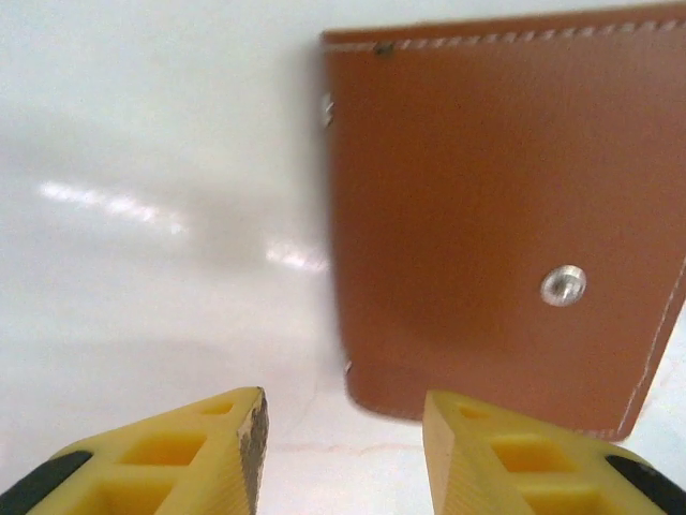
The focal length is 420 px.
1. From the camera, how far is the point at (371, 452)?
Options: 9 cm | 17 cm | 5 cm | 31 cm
17 cm
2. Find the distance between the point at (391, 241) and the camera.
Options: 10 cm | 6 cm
10 cm
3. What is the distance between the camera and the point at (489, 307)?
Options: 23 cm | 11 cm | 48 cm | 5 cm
11 cm
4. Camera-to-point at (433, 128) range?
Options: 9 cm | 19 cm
9 cm
